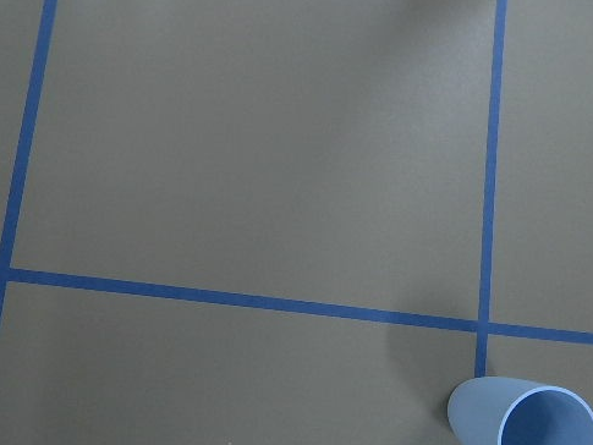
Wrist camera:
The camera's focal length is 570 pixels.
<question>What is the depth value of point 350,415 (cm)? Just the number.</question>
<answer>47.5</answer>
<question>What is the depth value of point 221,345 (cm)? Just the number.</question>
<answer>46.3</answer>
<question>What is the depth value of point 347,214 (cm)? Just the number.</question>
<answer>49.0</answer>
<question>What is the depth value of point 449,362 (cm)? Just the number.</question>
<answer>49.3</answer>
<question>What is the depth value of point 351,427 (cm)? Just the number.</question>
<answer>47.4</answer>
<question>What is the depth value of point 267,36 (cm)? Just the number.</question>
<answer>49.3</answer>
